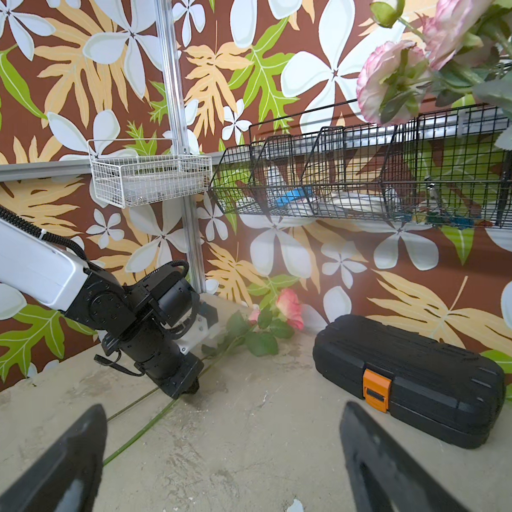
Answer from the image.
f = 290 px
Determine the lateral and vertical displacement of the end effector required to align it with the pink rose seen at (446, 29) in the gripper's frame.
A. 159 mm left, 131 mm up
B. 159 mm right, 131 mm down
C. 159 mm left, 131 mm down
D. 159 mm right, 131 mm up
D. 159 mm right, 131 mm up
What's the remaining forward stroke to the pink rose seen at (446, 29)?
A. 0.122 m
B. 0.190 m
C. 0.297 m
B. 0.190 m
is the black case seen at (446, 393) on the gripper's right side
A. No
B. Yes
B. Yes
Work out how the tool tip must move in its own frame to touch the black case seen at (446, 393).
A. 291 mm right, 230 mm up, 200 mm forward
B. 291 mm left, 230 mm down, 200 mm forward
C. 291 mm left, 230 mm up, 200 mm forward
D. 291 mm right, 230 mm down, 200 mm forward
D. 291 mm right, 230 mm down, 200 mm forward
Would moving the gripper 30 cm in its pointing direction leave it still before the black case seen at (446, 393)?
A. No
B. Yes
A. No
